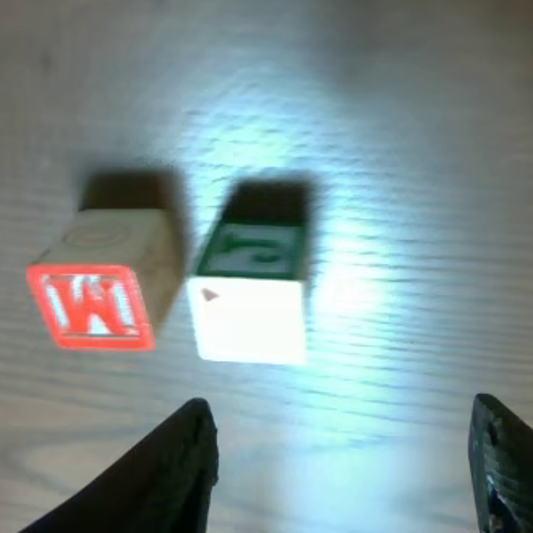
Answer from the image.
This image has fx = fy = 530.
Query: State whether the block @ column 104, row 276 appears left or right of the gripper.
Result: left
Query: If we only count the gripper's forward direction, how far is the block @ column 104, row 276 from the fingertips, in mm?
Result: around 50 millimeters
